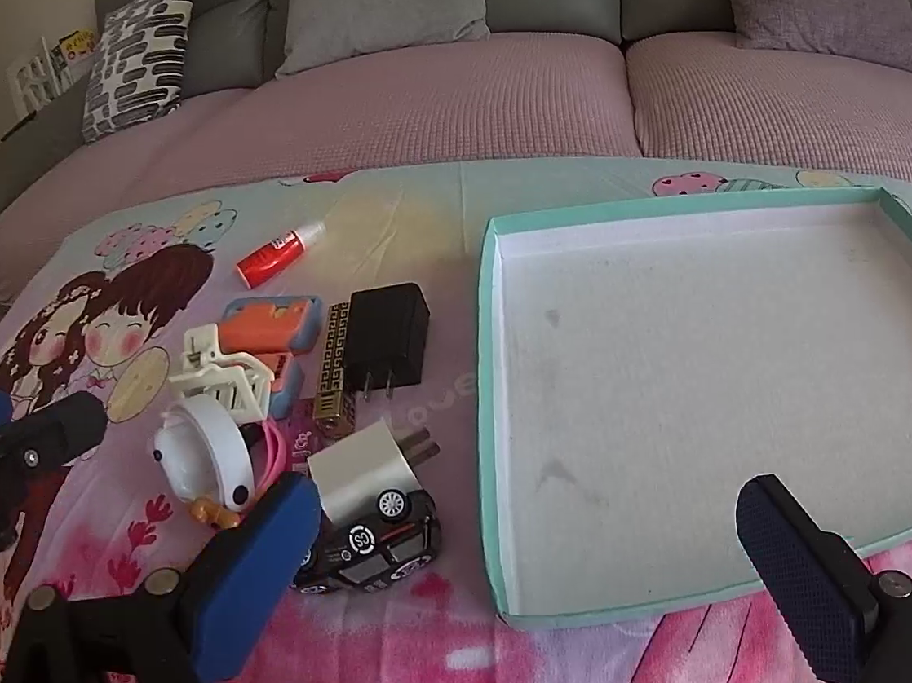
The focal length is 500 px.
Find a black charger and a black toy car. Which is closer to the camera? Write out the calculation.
Black charger: pixel (385, 318), depth ~ 26.1 cm
Black toy car: pixel (367, 553), depth ~ 17.3 cm
Comparison: 17.3 < 26.1
Answer: black toy car
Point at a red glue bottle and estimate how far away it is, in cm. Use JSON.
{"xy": [281, 252], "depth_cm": 33.8}
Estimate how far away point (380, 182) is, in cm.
40.9
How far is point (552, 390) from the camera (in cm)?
24.5
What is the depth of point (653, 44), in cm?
75.5
